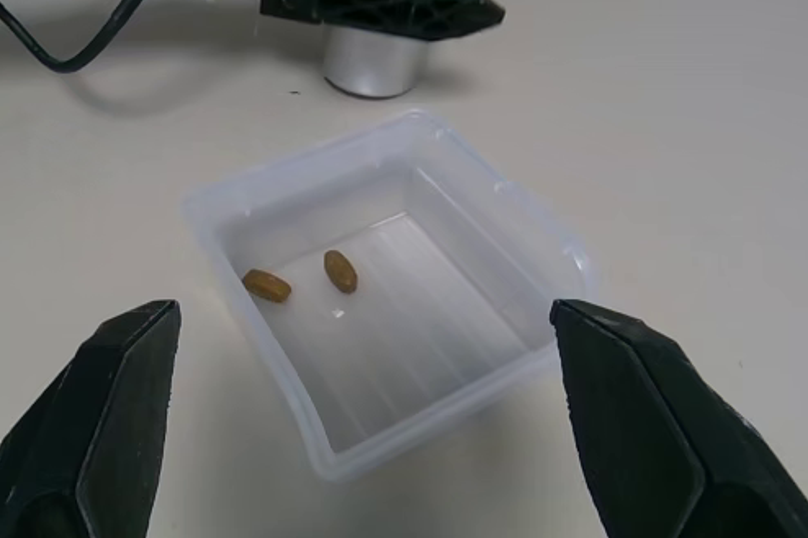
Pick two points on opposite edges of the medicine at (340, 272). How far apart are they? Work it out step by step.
True size ≈ 1.7 cm
Opposite edges: (328, 253), (354, 292)
Size in the image = √((354 − 328)² + (292 − 253)²) = 47 px
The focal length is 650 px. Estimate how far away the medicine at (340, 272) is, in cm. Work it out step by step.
Distance = focal length × true size ÷ size in the image = 650 × 1.7 ÷ 47 = 23.5 cm
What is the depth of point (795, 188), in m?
0.259
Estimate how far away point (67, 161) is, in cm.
28.5
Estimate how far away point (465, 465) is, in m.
0.194
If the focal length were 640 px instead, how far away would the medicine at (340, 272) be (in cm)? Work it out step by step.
Distance = focal length × true size ÷ size in the image = 640 × 1.7 ÷ 47 = 23.1 cm
